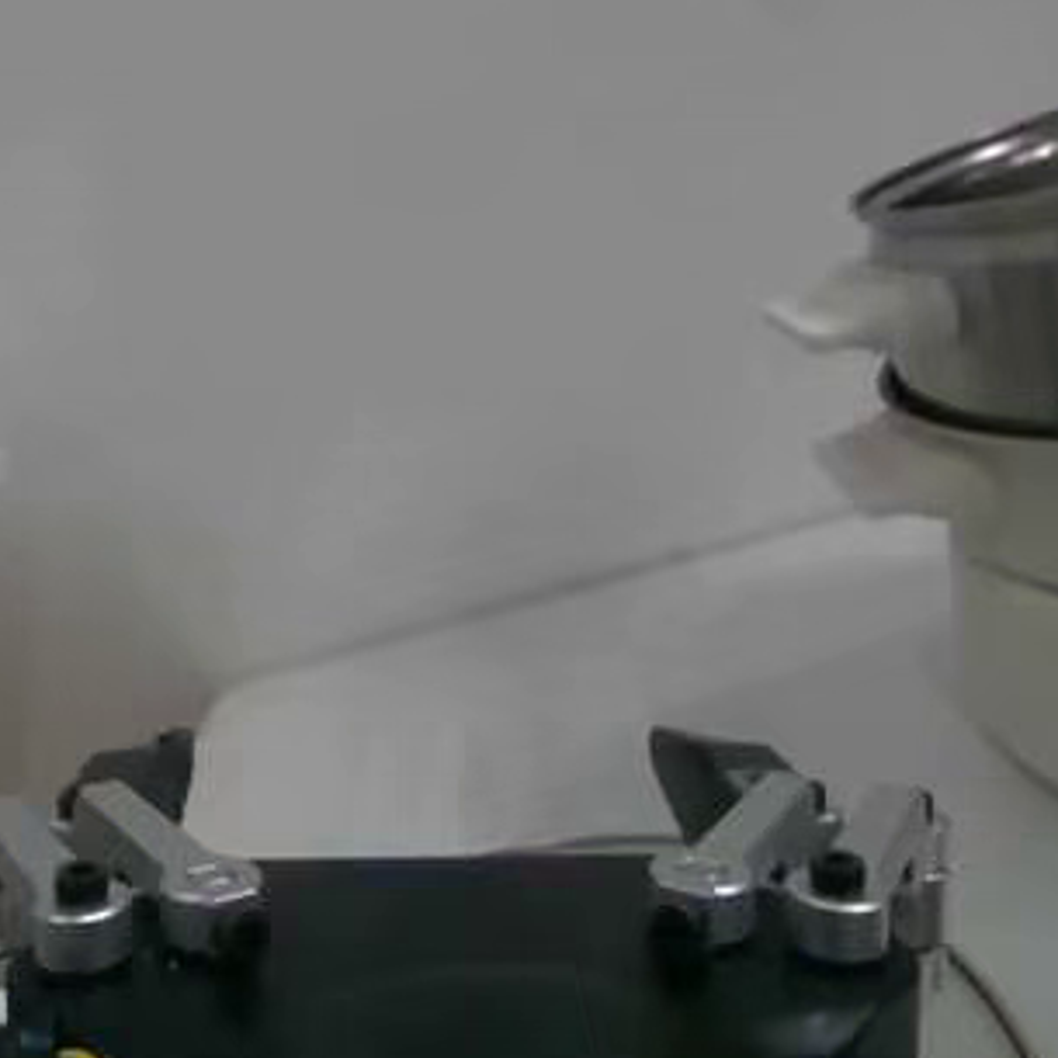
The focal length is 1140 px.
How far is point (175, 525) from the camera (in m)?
0.76
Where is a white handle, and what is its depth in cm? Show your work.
Location: (882, 310)
Edge pixels: (786, 302), (955, 317)
Apparent size = sqrt((955 - 786)**2 + (317 - 302)**2) = 170 px
Real size ~ 5.9 cm
Depth = focal length * real size / apparent size = 1140 * 5.9 / 170 = 39.6 cm
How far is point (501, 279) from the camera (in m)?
0.71
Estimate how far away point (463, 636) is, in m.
0.72
